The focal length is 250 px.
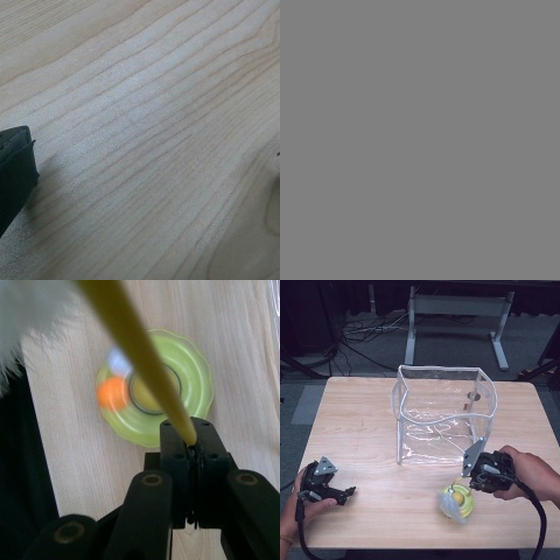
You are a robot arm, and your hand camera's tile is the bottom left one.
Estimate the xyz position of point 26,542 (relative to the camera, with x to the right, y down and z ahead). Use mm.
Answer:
(-130, 142, 304)

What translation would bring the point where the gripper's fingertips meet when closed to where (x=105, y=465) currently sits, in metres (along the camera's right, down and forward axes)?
(-0.051, 0.035, 0.128)

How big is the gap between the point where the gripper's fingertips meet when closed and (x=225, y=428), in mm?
144

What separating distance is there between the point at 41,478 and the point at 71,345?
15.2cm

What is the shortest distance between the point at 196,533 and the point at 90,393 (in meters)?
0.171

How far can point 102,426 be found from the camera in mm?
236

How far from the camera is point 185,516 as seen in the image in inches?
3.23

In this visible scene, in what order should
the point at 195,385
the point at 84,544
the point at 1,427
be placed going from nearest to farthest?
the point at 84,544 → the point at 195,385 → the point at 1,427

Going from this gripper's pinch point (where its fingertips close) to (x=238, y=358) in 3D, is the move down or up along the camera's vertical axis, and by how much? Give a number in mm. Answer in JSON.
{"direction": "up", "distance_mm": 65}

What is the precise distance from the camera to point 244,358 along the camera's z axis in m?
0.234

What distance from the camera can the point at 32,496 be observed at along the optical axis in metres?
0.292

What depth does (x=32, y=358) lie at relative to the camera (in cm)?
23.0

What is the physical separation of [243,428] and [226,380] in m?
0.050

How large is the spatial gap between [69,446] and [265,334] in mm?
212

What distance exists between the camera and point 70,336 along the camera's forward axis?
0.751 feet

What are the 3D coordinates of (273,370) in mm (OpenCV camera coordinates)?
(131, -49, 236)

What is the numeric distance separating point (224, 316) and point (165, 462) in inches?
7.80

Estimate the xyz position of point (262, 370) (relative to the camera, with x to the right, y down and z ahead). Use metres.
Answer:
(0.118, -0.048, 0.236)

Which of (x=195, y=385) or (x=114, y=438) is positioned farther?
(x=114, y=438)

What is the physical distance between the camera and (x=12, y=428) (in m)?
0.282

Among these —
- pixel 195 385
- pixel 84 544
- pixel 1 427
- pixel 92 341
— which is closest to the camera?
pixel 84 544

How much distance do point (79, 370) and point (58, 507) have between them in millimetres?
128

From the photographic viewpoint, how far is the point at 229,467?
0.080 metres

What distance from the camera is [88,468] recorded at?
0.238 metres

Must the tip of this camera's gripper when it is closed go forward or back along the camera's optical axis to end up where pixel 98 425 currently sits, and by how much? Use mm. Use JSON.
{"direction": "forward", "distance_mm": 124}

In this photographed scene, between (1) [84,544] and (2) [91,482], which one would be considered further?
(2) [91,482]
